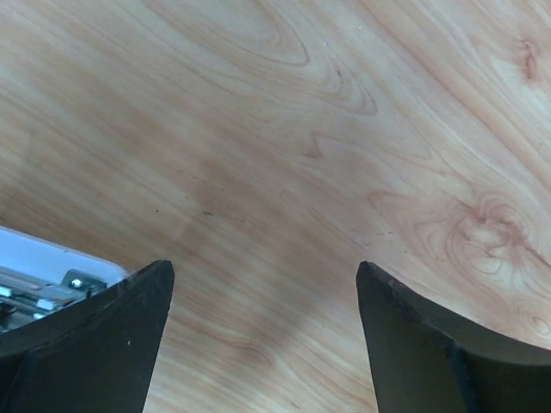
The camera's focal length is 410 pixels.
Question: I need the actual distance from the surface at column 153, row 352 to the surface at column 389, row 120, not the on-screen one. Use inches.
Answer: Close to 4.7 inches.

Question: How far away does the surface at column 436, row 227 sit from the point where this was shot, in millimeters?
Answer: 168 millimeters.

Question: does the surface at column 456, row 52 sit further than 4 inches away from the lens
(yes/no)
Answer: yes

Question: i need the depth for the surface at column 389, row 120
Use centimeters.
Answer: 15.7 centimeters.

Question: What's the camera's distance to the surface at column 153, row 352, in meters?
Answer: Roughly 0.129 meters from the viewpoint.

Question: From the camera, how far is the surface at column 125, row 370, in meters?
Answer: 0.105 meters from the camera.

